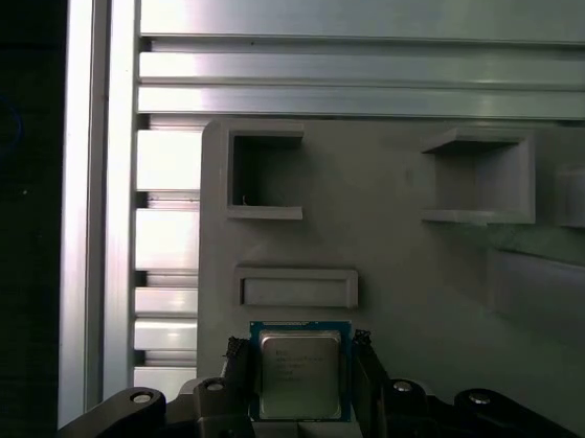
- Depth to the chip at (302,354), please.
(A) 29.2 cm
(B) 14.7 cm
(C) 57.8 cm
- (B)
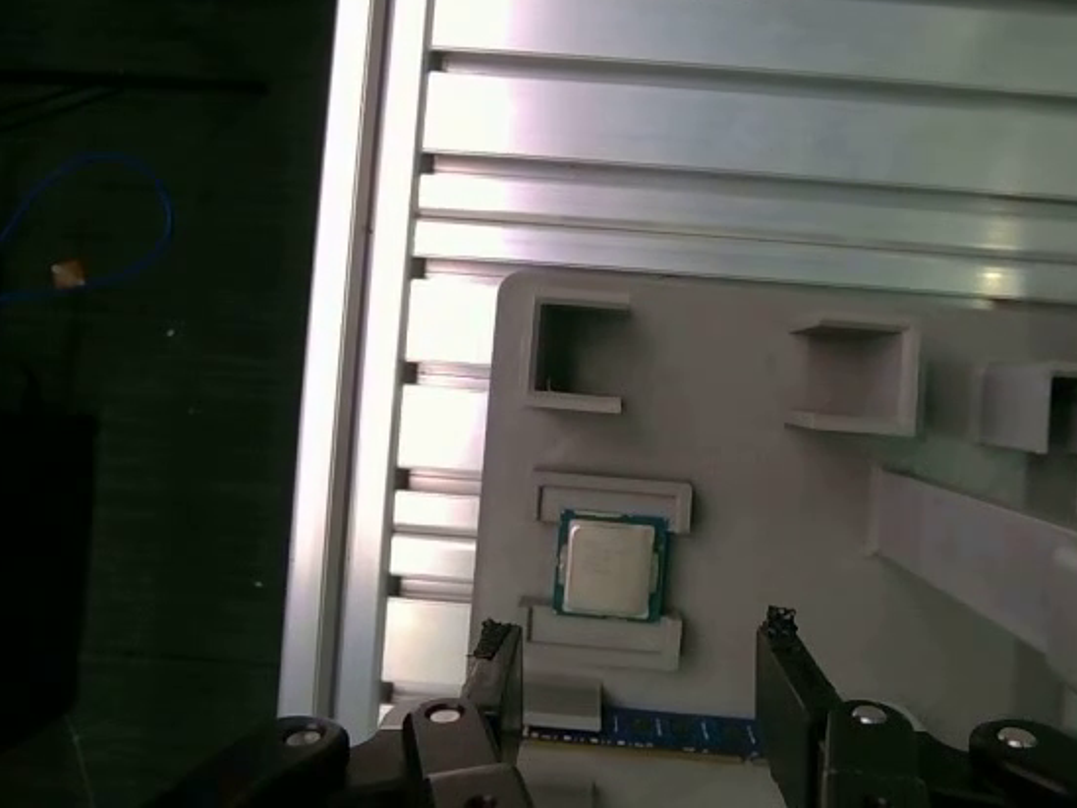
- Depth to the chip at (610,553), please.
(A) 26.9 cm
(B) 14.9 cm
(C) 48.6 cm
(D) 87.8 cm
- (A)
